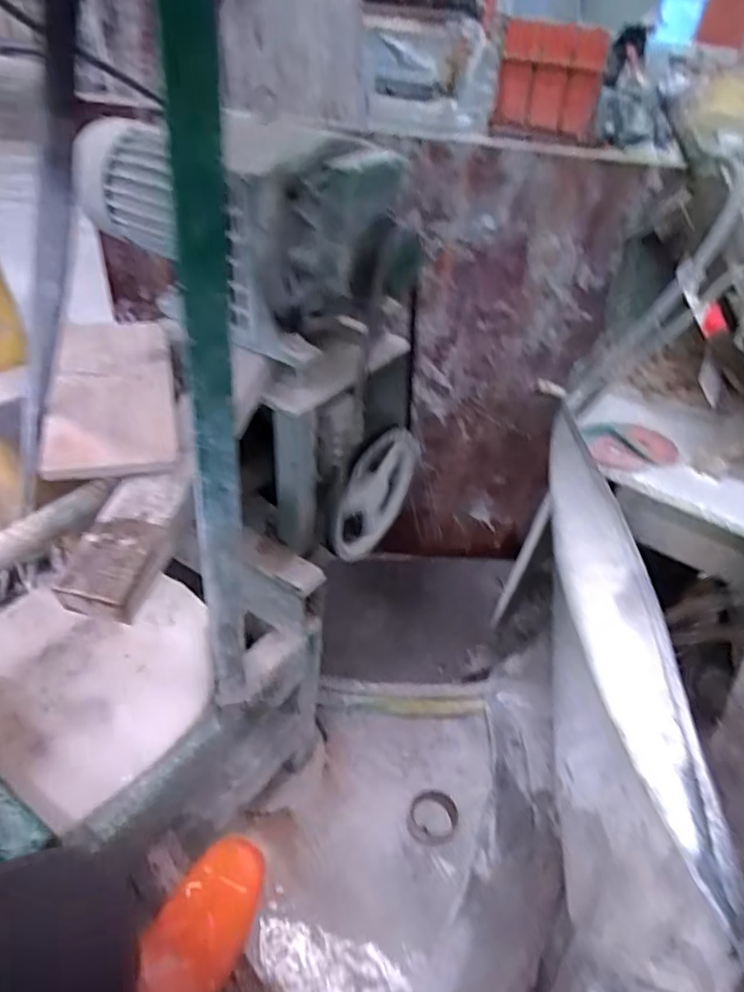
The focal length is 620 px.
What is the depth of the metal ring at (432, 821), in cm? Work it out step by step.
Endpoints: (432, 789), (432, 846)
Actual span ≈ 10.2 cm
Span in pixels = 846 − 789 = 57 px
Depth = focal length × actual span ÷ span in pixels = 620 × 10.2 ÷ 57 = 110.9 cm
